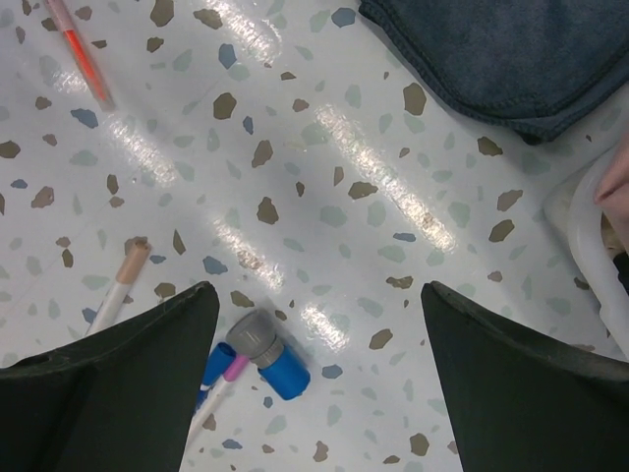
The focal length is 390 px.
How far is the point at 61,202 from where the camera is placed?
0.277 meters

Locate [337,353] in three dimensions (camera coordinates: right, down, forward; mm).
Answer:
(12, 86, 299)

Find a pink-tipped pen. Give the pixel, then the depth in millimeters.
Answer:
(221,385), 299 millimeters

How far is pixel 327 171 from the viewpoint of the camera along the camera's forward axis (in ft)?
0.895

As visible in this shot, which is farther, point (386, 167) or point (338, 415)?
point (338, 415)

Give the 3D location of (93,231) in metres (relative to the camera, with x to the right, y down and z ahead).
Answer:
(-0.167, -0.008, 0.281)

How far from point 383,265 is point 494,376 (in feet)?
0.643

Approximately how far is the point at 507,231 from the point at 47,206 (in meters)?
0.335

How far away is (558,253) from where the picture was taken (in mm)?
283

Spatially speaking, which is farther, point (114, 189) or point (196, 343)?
point (114, 189)

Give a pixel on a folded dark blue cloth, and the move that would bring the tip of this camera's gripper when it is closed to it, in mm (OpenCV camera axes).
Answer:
[491, 58], offset (111, -137, 99)

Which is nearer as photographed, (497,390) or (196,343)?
(497,390)

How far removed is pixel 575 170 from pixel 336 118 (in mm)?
174

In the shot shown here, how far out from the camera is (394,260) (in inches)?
11.20

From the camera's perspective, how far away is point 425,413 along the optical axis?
308 millimetres

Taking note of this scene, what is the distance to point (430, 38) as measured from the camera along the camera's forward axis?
0.805ft

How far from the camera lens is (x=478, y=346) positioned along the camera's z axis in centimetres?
9.9

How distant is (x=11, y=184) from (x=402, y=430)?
0.349 m

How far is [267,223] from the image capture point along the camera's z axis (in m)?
0.280
